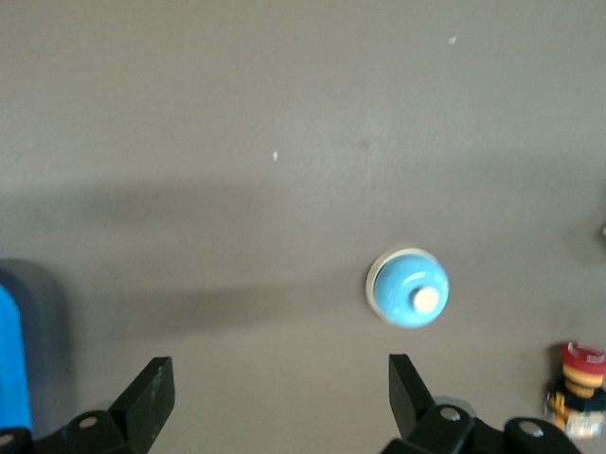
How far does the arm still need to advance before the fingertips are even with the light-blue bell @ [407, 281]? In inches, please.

Roughly 4.4 inches.

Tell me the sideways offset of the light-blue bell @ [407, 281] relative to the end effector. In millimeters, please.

From here, 88 millimeters right.

